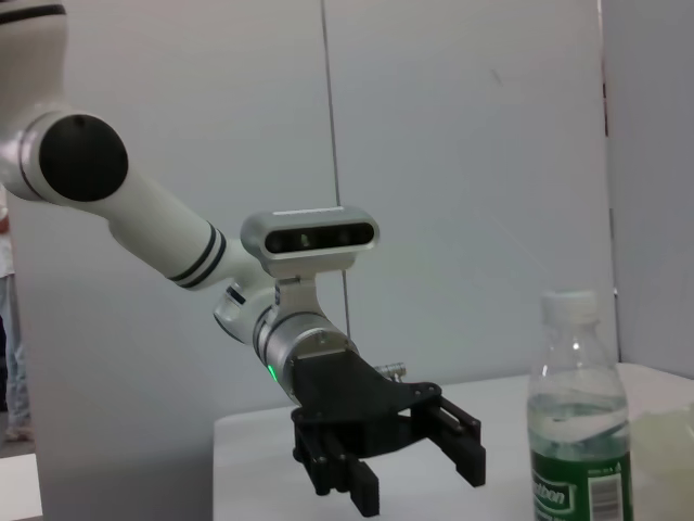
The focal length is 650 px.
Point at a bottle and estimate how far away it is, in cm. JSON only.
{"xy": [575, 434], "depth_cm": 38.4}
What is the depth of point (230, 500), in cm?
56.8
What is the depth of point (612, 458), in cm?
38.4
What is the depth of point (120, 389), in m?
0.818
